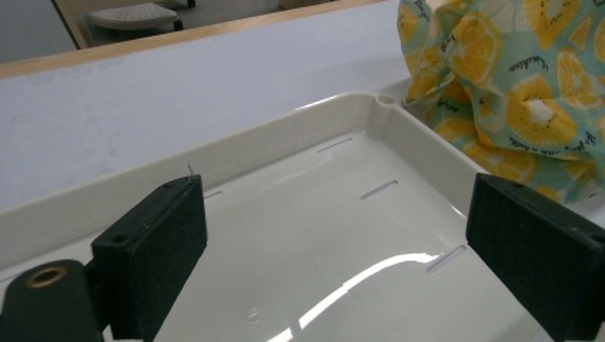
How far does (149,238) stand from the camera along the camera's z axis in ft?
0.215

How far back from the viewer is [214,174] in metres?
0.222

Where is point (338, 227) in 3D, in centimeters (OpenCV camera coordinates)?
(2.4, 3.7, 20.5)

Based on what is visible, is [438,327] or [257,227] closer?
[438,327]

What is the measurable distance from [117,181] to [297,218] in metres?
0.114

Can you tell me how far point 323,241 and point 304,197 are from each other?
37mm

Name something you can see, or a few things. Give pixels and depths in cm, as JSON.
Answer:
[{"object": "tray", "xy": [343, 235], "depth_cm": 20.1}, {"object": "cloth", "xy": [514, 86], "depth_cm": 19.1}]

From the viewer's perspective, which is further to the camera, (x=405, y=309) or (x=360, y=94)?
(x=360, y=94)

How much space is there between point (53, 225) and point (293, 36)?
326mm

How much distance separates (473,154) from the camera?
0.232 meters

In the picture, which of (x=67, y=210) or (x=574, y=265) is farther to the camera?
(x=67, y=210)

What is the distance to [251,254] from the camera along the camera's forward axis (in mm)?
190

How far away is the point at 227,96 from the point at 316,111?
11.0 centimetres

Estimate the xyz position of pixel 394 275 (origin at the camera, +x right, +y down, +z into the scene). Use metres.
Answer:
(0.054, 0.062, 0.184)

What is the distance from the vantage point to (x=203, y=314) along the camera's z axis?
0.545 ft

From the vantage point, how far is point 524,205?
74mm

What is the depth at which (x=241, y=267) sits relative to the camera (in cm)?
18.5

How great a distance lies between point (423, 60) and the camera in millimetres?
251
